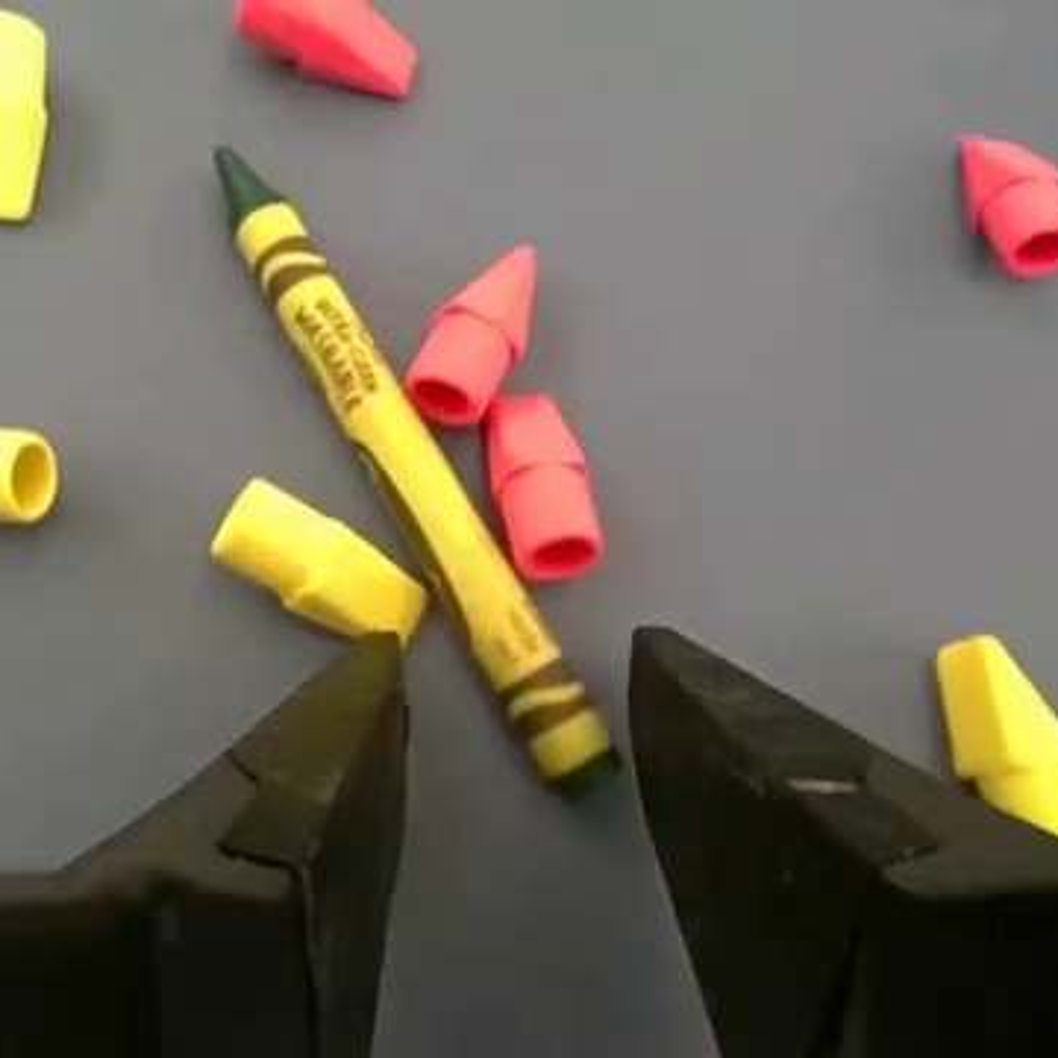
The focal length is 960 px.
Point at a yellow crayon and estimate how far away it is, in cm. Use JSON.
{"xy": [407, 489], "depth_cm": 11.1}
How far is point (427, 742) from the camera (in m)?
0.11
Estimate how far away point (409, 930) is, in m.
0.10
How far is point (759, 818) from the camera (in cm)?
7.3
